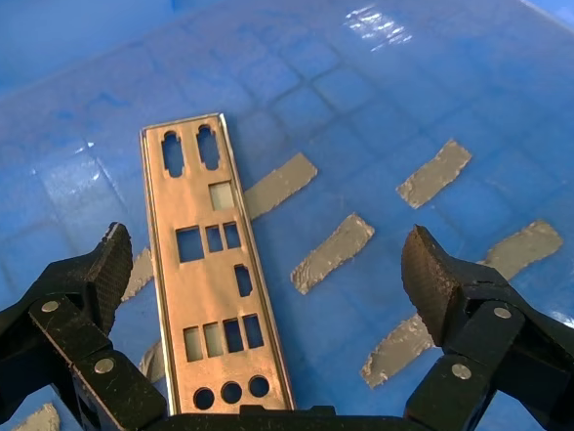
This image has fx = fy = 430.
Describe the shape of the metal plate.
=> It is a long, narrow rectangle with rectangular, round and irregular cutouts.
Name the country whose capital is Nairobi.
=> Kenya
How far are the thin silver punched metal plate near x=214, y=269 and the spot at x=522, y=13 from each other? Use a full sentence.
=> The thin silver punched metal plate near x=214, y=269 and the spot at x=522, y=13 sit about 10.8 inches from each other.
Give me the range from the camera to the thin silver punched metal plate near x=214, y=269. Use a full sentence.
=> The range from the camera to the thin silver punched metal plate near x=214, y=269 is 8.3 inches.
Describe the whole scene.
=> A coppery-looking metal plate with many cutouts rests on a glossy blue surface marked with a faint grid. Several short strips of grey tape are scattered around and partly under it. Two black gripper fingers with visible screws reach in from the lower left and lower right.
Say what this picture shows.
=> A punched metal plate lies on a shiny blue surface with strips of grey tape, between two black gripper fingers.
